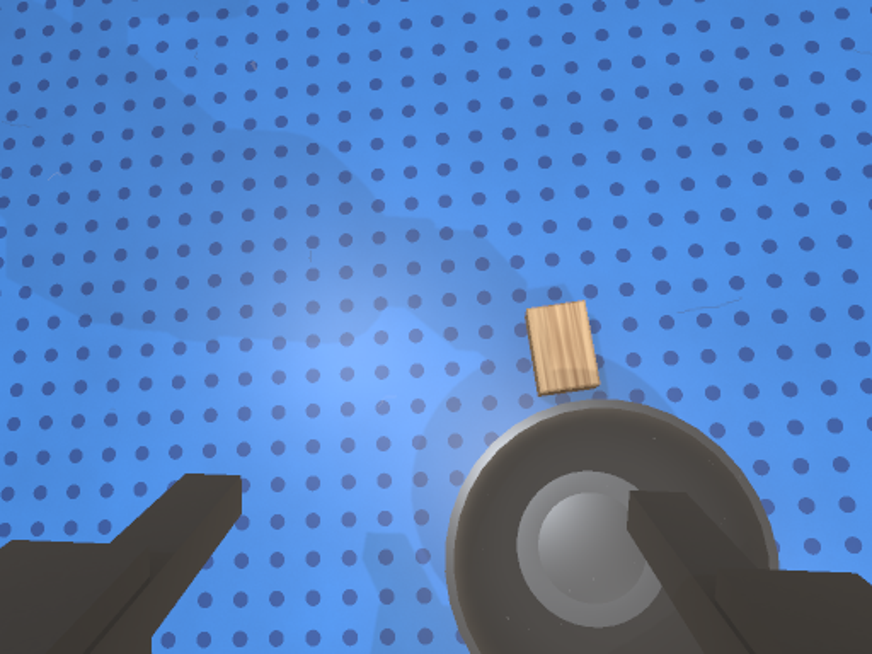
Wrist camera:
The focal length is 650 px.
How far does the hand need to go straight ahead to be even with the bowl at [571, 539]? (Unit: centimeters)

About 7.9 centimeters, forward only.

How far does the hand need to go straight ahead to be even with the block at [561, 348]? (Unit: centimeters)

About 8.9 centimeters, forward only.

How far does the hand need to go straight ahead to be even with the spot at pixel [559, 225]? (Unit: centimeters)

About 12.4 centimeters, forward only.

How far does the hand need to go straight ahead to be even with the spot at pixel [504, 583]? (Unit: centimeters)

About 7.1 centimeters, forward only.

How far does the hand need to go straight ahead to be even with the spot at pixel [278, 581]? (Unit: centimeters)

About 8.6 centimeters, forward only.

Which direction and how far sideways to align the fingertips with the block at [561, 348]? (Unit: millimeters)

Estimate: 47 millimeters right.

